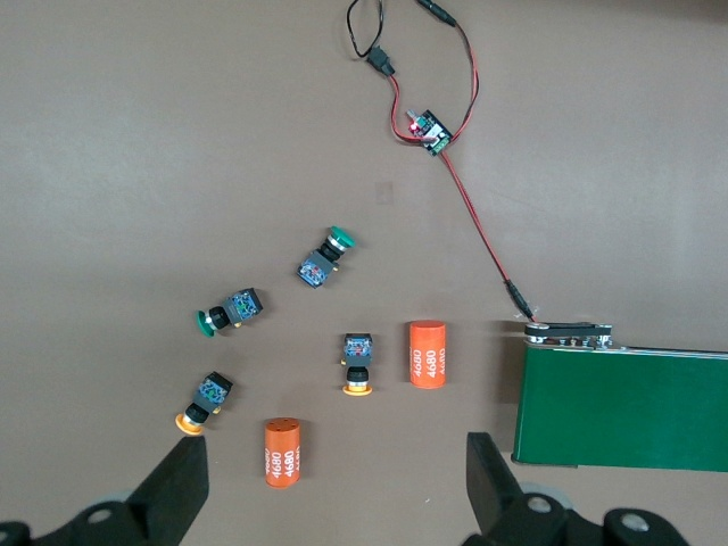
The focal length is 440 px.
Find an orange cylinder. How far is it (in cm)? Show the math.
Position in the image: (425, 332)
Opposite edges: (427, 321), (427, 388)
Apparent span = 388 - 321 = 67 px
Real span ~ 8.6 cm
Depth = focal length * real span / apparent span = 440 * 8.6 / 67 = 56.5 cm
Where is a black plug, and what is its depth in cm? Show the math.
Position in the image: (378, 57)
Opposite edges: (371, 52), (393, 74)
Apparent span = sqrt((393 - 371)**2 + (74 - 52)**2) = 31 px
Real span ~ 3.8 cm
Depth = focal length * real span / apparent span = 440 * 3.8 / 31 = 53.9 cm
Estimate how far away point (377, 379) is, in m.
0.609
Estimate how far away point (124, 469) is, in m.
0.614
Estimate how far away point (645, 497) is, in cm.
63.9
